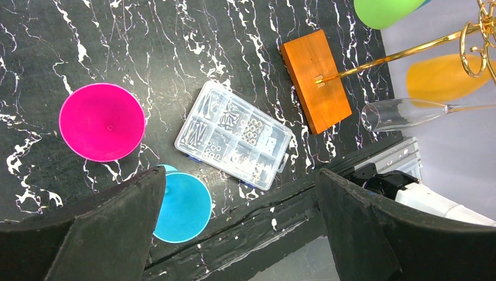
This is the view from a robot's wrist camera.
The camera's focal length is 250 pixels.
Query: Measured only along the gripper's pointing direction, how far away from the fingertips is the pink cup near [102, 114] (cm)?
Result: 15.0 cm
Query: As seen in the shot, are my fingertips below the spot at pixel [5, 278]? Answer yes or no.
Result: no
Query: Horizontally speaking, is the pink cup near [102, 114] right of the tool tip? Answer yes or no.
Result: no
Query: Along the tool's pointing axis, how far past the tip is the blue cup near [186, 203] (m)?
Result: 0.080 m
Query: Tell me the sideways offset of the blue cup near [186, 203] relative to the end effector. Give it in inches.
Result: left 3.0 in
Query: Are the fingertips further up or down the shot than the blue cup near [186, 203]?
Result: up
